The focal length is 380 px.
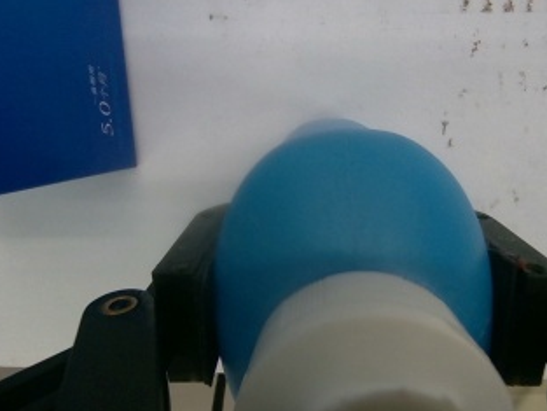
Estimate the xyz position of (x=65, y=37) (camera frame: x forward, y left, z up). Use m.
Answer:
(0.171, 0.090, 0.073)

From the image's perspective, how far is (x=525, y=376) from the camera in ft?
0.241

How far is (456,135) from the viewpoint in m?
0.207

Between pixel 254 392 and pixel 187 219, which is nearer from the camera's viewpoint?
pixel 254 392

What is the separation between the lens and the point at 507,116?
20.1 cm

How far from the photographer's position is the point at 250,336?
0.238 ft

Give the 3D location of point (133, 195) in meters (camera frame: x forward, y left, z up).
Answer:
(0.237, 0.084, 0.006)

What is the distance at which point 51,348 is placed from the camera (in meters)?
0.264

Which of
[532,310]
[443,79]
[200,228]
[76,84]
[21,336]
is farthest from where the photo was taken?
[21,336]

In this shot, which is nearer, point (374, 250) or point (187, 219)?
point (374, 250)

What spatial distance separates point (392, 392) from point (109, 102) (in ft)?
0.666

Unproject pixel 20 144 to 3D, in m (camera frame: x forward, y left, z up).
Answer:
(0.147, 0.093, 0.023)

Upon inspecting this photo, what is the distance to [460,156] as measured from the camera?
0.685 ft

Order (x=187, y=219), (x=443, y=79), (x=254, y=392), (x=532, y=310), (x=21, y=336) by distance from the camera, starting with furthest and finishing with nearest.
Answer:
1. (x=21, y=336)
2. (x=187, y=219)
3. (x=443, y=79)
4. (x=532, y=310)
5. (x=254, y=392)

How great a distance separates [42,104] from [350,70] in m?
0.147

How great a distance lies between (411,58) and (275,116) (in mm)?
81

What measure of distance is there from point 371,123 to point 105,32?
0.147 metres

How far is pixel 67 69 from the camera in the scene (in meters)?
0.172

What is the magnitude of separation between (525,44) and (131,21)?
8.44 inches

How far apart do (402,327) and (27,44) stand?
16.8 centimetres

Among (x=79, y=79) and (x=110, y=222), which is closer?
(x=79, y=79)

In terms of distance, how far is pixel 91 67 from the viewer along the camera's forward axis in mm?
190

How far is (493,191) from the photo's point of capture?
0.211 meters
